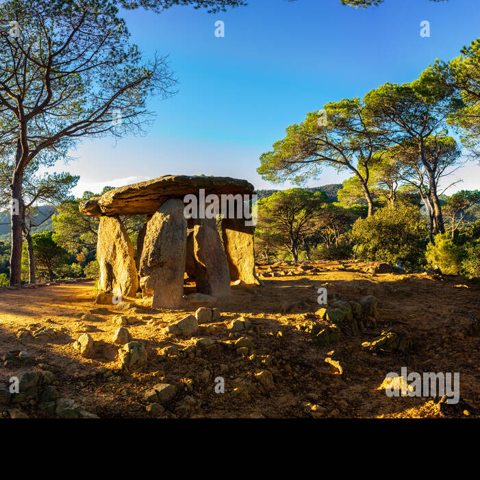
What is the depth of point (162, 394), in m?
3.363
